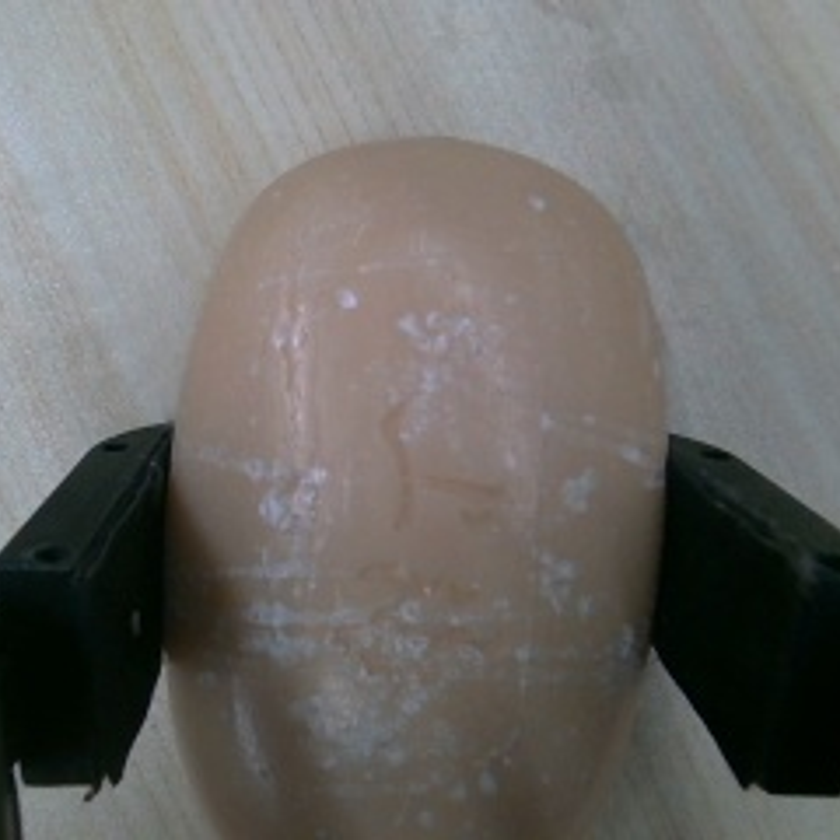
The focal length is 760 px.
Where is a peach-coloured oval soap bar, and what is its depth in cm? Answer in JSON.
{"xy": [418, 477], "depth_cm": 7.1}
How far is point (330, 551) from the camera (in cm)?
7.2
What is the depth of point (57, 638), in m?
0.065
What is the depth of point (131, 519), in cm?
7.5
